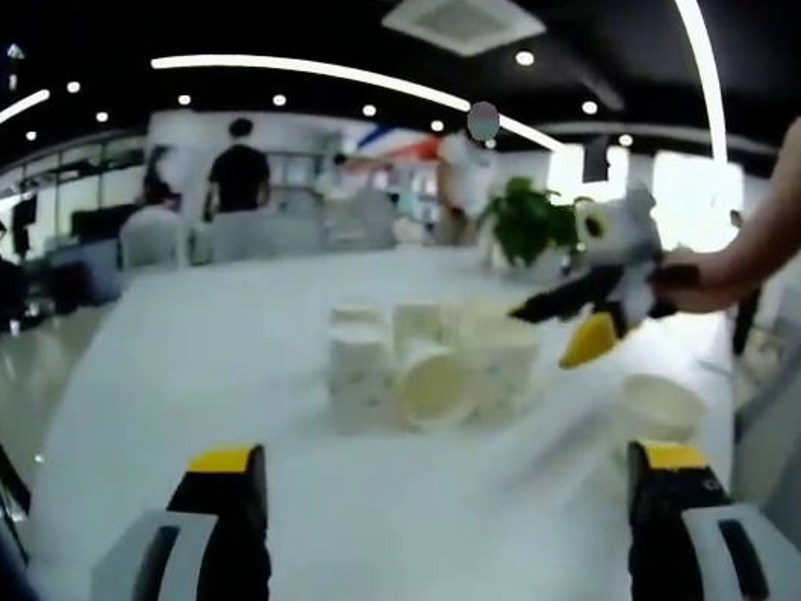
Question: which is nearer, the white table near <196, 379> or the single cup near <659, 407>
Answer: The single cup, I think.

Question: Let's figure out how wide the potted plant near <526, 226> is. Use cm.
Answer: It measures about 26.4 centimetres.

